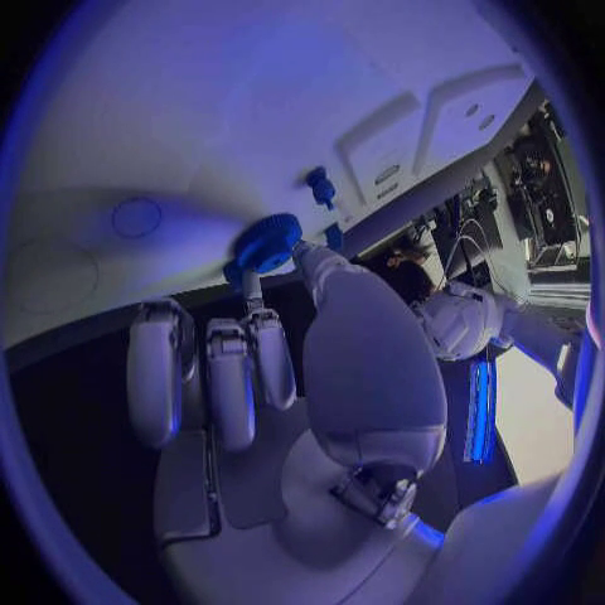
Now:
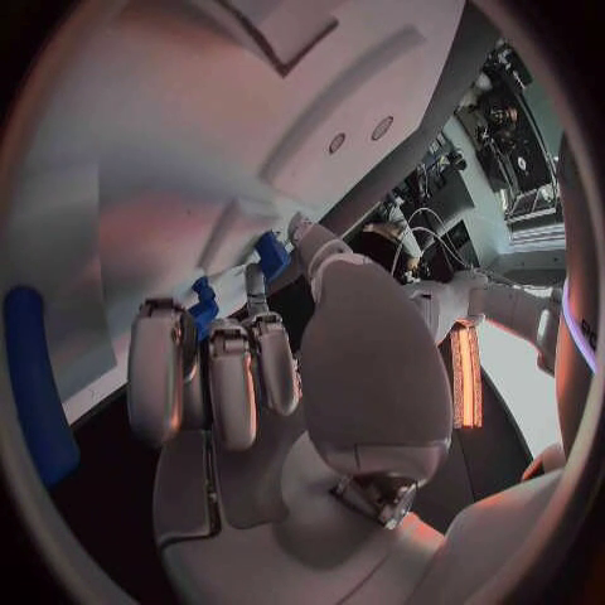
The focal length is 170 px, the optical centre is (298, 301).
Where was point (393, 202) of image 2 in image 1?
[426, 225]
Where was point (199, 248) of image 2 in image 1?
[362, 118]
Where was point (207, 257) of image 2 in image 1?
[359, 136]
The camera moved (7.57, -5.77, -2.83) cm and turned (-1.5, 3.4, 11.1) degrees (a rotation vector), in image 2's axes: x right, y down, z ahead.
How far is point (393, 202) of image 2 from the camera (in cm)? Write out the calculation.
Match in image 1: (426, 225)
Lens distortion: too large to triangulate
Depth by eye ≈ 102.6 cm
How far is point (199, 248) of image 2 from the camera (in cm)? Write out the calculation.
Match in image 1: (362, 118)
Lens distortion: too large to triangulate
Depth by eye ≈ 9.4 cm
